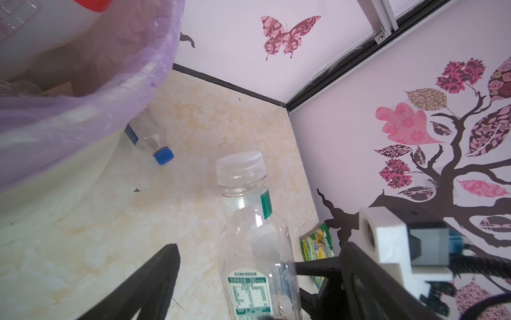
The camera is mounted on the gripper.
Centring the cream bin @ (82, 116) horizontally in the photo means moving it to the right.
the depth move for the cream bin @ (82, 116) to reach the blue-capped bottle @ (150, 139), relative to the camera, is farther
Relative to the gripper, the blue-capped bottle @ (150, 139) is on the left.
